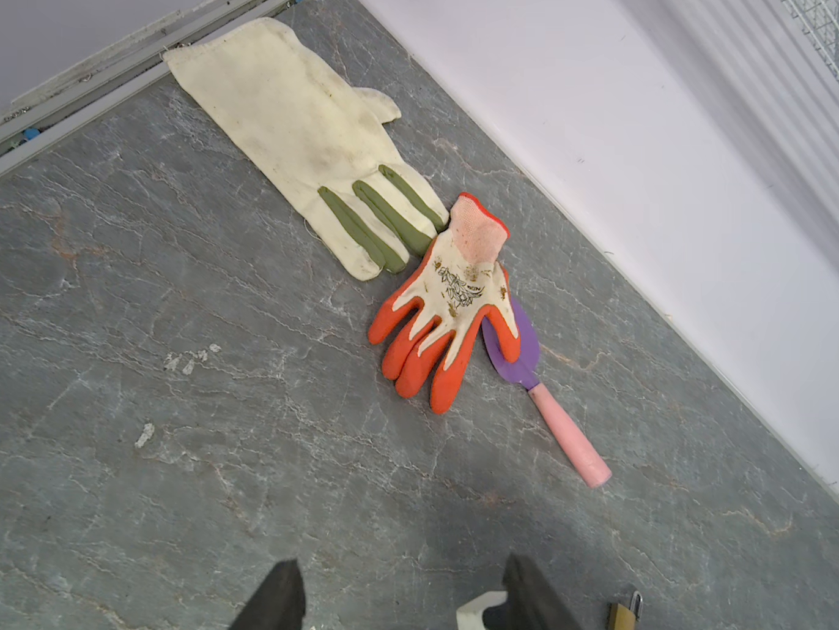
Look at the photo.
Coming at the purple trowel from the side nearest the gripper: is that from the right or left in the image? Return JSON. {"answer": "left"}
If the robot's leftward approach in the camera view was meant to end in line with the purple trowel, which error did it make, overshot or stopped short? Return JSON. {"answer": "overshot"}
